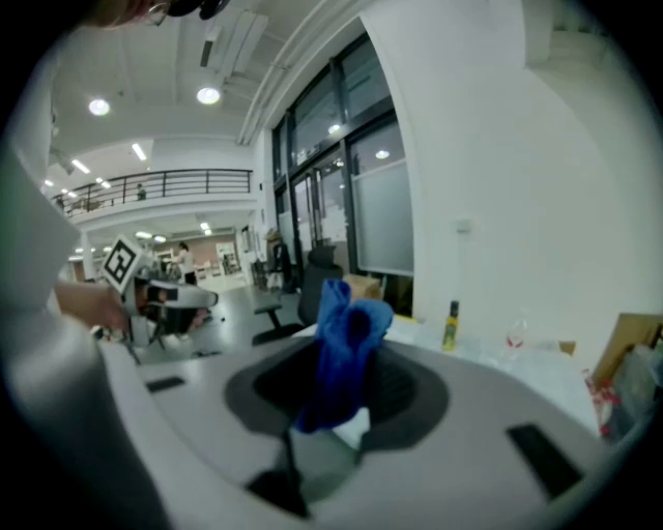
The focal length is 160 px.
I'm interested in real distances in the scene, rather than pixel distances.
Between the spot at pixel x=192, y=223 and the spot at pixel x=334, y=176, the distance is 5.29 m.
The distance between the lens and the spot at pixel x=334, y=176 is 2.23 m.
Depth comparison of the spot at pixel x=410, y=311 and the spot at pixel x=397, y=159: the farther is the spot at pixel x=410, y=311.
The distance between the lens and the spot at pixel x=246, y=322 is 2.23 m.
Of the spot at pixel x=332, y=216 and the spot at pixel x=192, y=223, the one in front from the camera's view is the spot at pixel x=332, y=216.
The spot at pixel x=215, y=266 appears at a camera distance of 4.83 m.
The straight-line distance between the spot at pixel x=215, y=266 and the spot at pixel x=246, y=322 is 3.94 m.
